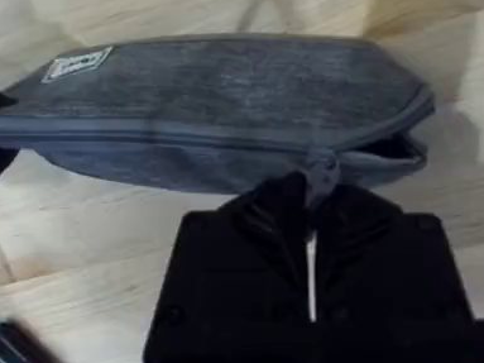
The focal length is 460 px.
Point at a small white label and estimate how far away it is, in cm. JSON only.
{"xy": [72, 65], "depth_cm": 24.4}
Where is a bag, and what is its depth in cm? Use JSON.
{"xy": [199, 114], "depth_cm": 21.5}
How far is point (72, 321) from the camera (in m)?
0.337
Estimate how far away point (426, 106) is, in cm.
22.4
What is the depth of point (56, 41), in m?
0.290
